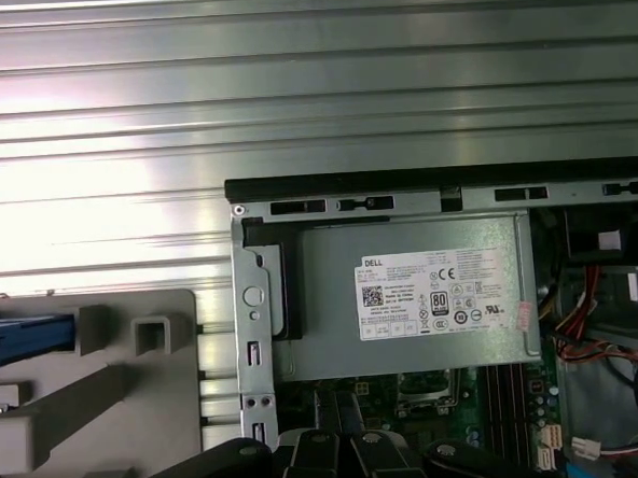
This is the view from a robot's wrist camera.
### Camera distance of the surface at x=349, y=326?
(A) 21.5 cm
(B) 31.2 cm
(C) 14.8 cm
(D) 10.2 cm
A

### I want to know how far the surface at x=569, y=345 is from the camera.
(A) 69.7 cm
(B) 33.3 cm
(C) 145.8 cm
B

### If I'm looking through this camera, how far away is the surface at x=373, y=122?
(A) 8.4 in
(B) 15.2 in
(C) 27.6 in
B

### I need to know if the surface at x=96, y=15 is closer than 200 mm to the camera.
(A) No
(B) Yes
A

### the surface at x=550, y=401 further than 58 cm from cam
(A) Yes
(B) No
B

